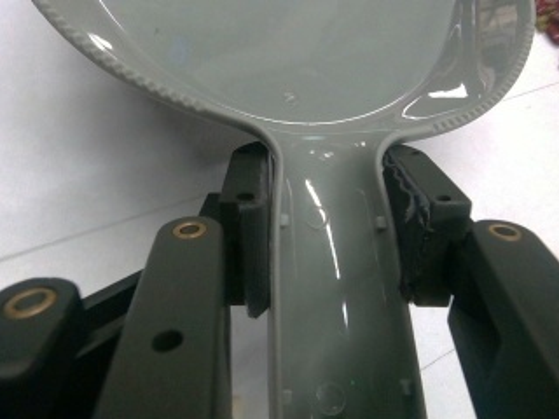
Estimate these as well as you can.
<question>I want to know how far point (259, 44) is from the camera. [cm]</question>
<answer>13 cm</answer>
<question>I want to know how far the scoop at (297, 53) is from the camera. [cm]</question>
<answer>14 cm</answer>
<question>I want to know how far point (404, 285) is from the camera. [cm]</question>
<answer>8 cm</answer>
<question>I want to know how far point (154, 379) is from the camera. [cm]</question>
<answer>5 cm</answer>
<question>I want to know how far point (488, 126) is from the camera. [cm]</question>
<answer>19 cm</answer>
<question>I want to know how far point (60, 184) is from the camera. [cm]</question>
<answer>14 cm</answer>
